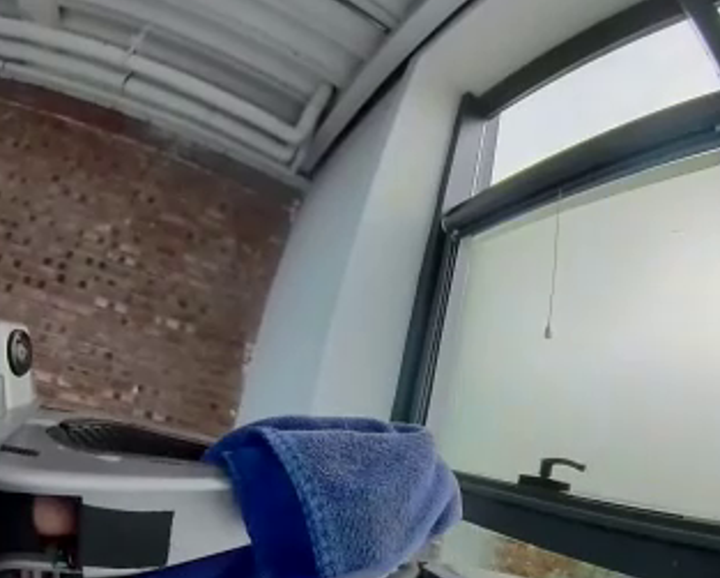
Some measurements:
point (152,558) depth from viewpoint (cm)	7.9
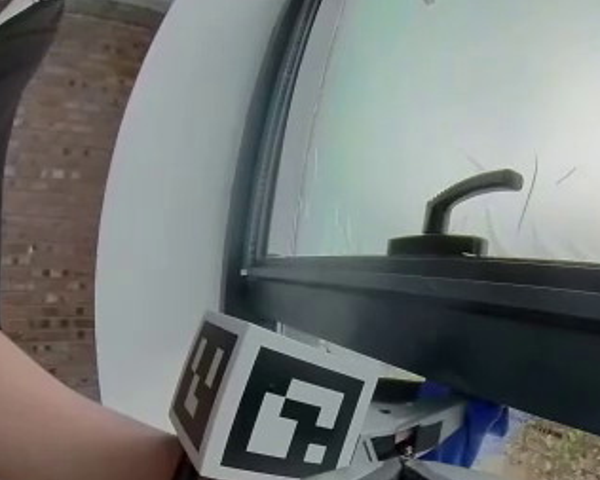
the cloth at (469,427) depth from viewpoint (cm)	15.3
